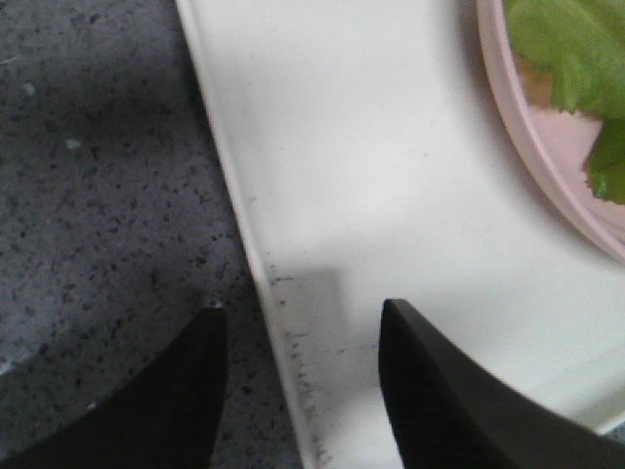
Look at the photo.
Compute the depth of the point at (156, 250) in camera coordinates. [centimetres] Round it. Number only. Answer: 13
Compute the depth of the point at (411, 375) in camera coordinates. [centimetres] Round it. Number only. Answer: 10
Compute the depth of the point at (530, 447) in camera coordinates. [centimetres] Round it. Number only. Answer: 6
